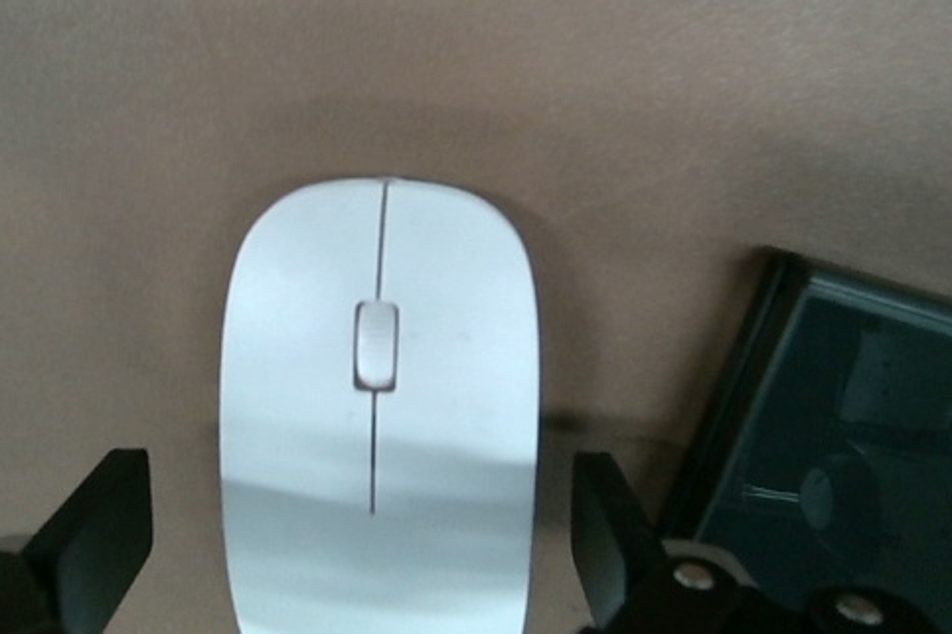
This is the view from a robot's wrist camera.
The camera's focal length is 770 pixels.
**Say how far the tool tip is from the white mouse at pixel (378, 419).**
~0.047 metres

